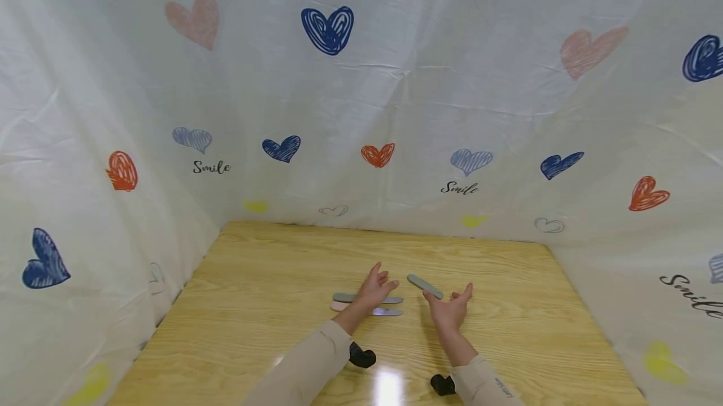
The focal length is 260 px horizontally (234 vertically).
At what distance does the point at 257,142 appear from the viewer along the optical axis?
58.7 cm

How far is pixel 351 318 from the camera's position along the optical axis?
50.4 centimetres

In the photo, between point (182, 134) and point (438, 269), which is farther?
point (438, 269)

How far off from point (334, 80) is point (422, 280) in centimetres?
56.3

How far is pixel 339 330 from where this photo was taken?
0.454m

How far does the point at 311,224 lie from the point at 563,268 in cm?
76.6

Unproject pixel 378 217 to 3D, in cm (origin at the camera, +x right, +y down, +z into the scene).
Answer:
(4.1, 4.8, 76.8)

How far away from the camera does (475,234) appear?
2.733 feet

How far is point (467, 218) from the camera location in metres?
0.747

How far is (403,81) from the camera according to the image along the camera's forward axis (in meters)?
0.427

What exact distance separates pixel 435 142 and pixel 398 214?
0.906ft

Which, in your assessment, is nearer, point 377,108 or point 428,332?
point 377,108

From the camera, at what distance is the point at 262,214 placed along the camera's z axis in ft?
2.623

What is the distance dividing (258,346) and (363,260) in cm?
32.8

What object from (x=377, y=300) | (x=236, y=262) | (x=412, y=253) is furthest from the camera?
(x=412, y=253)

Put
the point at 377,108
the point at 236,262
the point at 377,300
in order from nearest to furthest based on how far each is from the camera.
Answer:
the point at 377,108 → the point at 377,300 → the point at 236,262

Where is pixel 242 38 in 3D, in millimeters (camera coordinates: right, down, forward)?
(-200, -301, 430)

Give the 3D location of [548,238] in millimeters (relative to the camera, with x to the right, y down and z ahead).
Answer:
(581, 124, 828)

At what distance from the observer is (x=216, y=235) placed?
0.774 metres

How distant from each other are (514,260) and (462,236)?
0.533 ft

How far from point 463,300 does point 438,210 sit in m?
0.258

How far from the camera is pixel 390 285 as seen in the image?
600 millimetres

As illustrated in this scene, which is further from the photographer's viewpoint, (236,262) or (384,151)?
(236,262)
